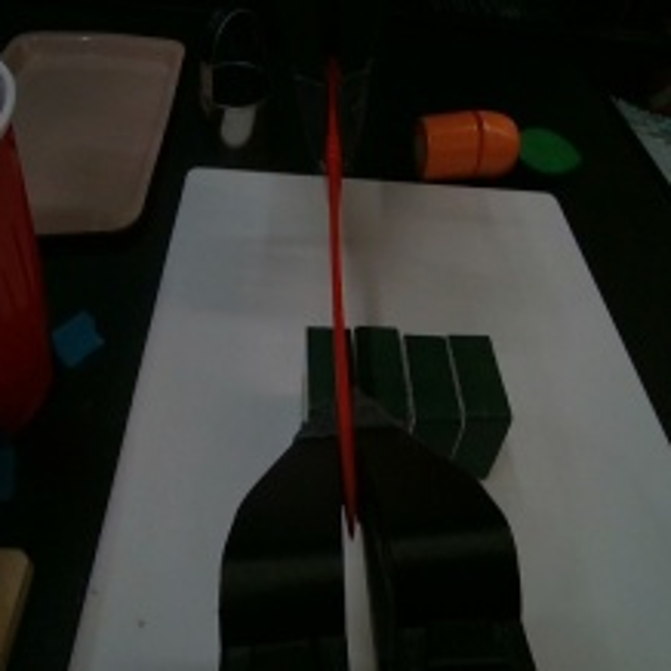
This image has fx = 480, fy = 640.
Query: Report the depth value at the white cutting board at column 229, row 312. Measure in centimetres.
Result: About 25.6cm.
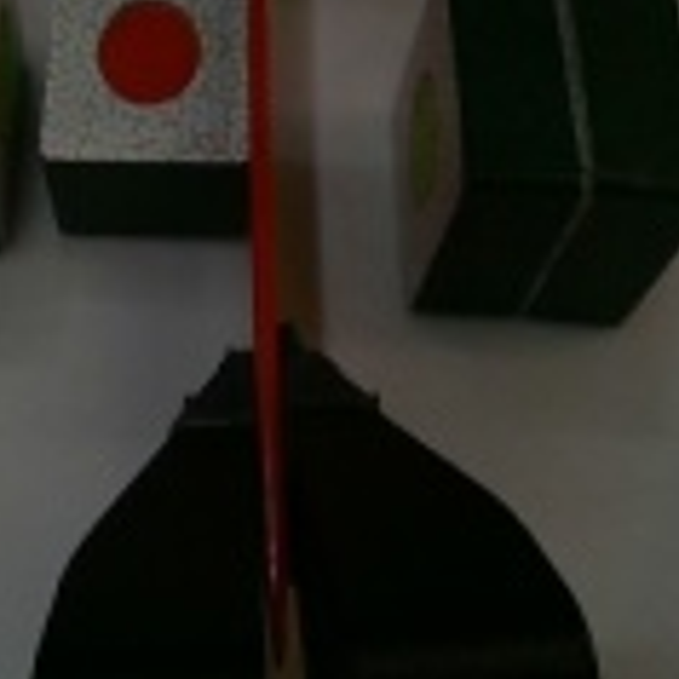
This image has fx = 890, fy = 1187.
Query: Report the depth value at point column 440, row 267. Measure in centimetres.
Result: About 14.2cm.
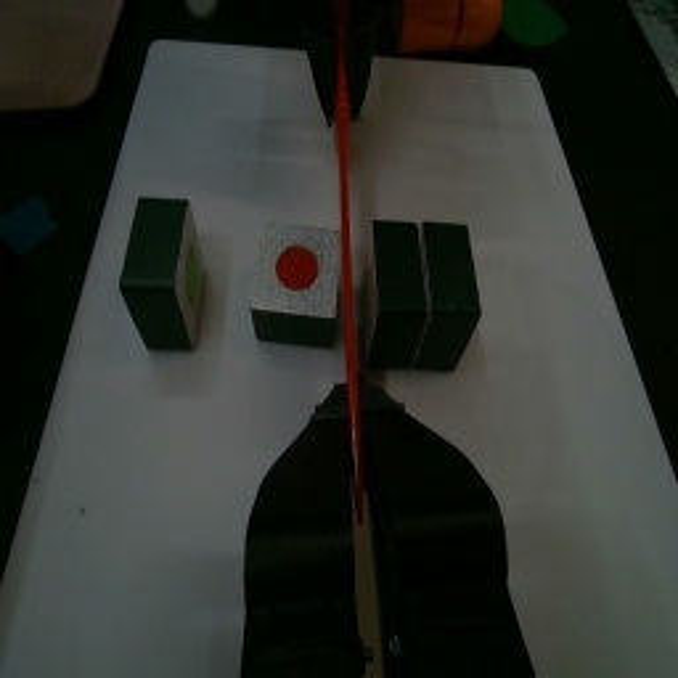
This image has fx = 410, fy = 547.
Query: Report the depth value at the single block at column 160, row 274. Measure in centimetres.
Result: About 14.9cm.
